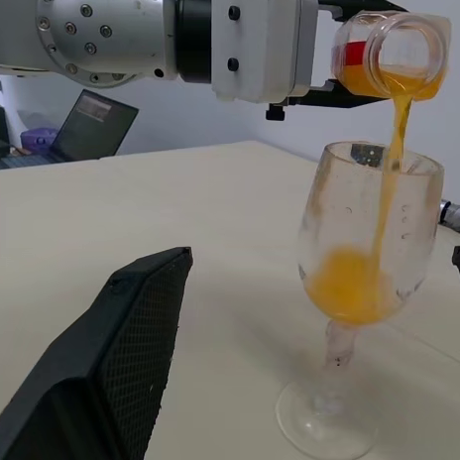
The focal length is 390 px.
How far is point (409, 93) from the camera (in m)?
0.182
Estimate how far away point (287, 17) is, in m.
0.168
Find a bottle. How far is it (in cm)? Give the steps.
Position in the image: (375, 41)
Edges: (333, 49), (446, 59)
Apparent size = √((446 - 333)² + (59 - 49)²) = 113 px
Real size ≈ 5.4 cm
Distance = focal length × real size / apparent size = 390 × 5.4 / 113 = 18.6 cm
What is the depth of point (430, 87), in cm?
18.1
